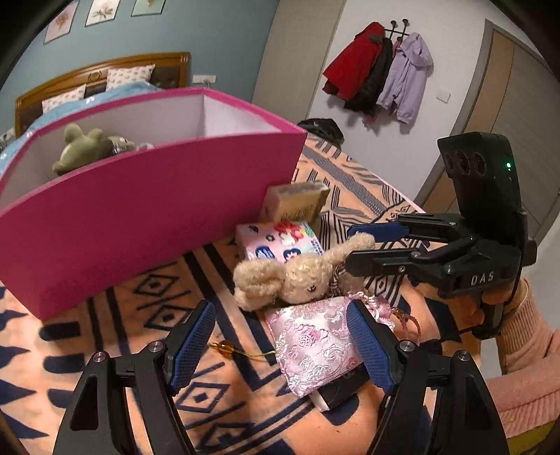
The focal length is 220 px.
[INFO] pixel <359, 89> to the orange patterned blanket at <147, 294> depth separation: 92.8 centimetres.
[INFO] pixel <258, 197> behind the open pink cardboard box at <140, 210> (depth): 8.2 centimetres.
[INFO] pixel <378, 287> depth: 21.9 centimetres.
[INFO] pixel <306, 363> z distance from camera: 11.4 centimetres.
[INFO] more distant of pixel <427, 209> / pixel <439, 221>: Pixel <427, 209>.
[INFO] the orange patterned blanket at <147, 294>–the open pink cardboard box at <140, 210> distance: 7.0 centimetres.
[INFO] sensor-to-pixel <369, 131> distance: 132.5 centimetres.
